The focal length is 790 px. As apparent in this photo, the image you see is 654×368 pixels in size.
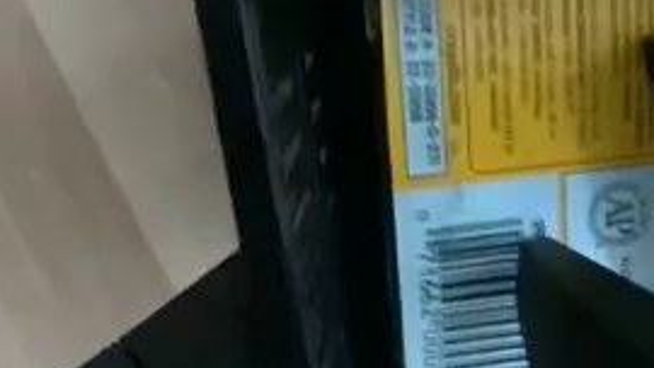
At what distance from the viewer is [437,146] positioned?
0.108 meters

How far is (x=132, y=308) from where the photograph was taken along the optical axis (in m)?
0.136

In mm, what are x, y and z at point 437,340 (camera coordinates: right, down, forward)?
(16, 23, 115)

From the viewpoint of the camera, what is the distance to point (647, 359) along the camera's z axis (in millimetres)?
73

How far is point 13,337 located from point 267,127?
0.081 metres

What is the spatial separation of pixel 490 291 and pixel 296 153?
39mm

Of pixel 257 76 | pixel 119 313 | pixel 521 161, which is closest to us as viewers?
pixel 257 76

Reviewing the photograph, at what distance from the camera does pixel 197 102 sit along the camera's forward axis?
0.420 feet

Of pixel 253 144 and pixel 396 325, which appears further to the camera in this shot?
pixel 396 325

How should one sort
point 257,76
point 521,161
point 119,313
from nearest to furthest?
1. point 257,76
2. point 521,161
3. point 119,313

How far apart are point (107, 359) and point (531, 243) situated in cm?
5.8

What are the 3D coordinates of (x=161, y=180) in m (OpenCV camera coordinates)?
(-0.027, -0.001, 0.131)

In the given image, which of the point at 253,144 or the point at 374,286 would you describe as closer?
the point at 253,144

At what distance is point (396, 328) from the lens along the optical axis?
11.5cm

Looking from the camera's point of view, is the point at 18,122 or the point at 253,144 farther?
the point at 18,122

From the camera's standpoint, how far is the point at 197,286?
3.51 inches

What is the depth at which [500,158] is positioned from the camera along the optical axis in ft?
0.357

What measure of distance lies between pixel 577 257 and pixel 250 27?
5.1 centimetres

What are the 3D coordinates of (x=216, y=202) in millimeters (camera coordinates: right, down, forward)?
(-18, 3, 132)

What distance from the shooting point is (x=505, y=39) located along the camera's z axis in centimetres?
10.5

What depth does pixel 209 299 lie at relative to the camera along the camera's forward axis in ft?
0.280

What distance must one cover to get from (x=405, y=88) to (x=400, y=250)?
23 mm

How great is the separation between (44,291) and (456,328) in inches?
2.72
